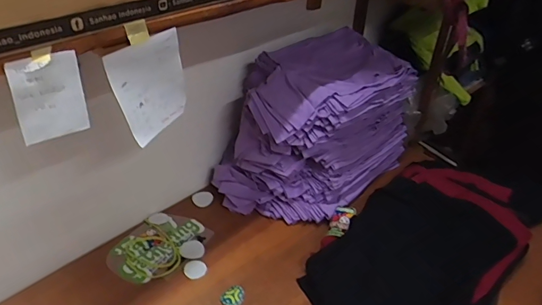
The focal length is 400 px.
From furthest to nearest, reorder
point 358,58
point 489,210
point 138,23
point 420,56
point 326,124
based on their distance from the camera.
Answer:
point 420,56
point 358,58
point 489,210
point 326,124
point 138,23

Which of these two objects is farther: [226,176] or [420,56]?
[420,56]

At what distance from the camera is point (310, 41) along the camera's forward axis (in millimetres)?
1158

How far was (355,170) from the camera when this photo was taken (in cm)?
118.4

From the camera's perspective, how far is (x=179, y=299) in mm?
945

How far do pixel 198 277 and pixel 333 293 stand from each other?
33.2 cm

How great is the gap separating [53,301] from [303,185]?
0.67 metres

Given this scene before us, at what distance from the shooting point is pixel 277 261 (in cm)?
105.2

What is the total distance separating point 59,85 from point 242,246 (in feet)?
2.33

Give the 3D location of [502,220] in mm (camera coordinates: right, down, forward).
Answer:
(604, 177, 1054)

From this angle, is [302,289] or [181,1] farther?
[302,289]

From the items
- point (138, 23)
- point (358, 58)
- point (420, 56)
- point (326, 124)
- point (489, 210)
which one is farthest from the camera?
point (420, 56)

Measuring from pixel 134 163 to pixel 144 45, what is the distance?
0.68 meters

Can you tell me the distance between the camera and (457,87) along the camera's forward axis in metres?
1.44

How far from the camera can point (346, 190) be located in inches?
45.84

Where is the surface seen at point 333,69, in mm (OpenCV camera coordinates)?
(172, -228, 1104)

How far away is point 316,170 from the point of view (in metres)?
1.08

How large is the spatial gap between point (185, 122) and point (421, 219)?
0.71 metres

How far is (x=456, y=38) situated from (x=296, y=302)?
921 mm

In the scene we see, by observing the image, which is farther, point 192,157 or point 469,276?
point 192,157

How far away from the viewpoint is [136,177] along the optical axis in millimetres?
1174

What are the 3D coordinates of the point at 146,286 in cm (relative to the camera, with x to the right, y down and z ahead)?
(-29.8, 32.2, 96.8)

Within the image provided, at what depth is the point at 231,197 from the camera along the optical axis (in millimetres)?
1167
